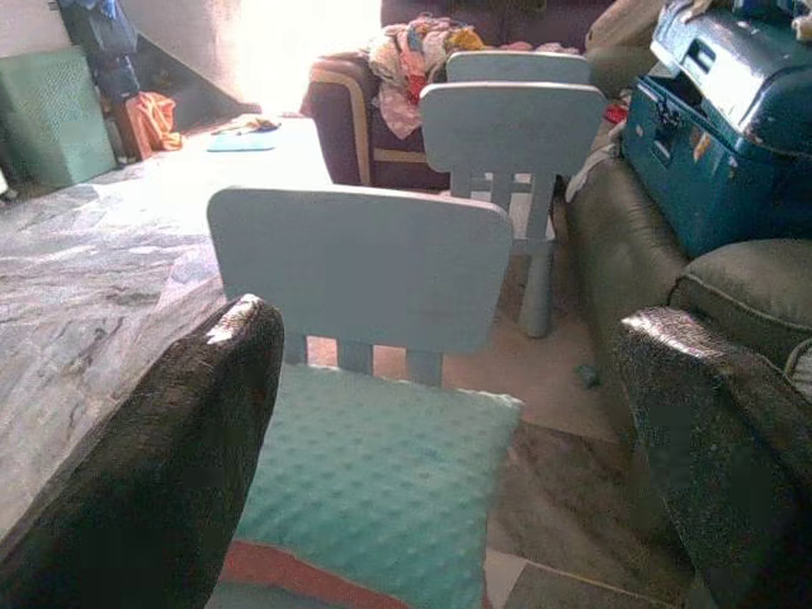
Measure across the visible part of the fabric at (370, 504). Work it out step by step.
True span ≈ 21.4 cm
Edges: (355, 583), (395, 381)
Apparent span = √((395 − 355)² + (583 − 381)²) = 206 px
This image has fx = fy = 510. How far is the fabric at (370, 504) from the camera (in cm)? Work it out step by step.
Depth = focal length × true span ÷ apparent span = 510 × 21.4 ÷ 206 = 53.0 cm
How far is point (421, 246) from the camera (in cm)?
59.8
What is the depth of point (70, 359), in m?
1.331
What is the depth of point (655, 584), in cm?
84.3
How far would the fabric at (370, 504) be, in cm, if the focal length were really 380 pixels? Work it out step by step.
Depth = focal length × true span ÷ apparent span = 380 × 21.4 ÷ 206 = 39.5 cm
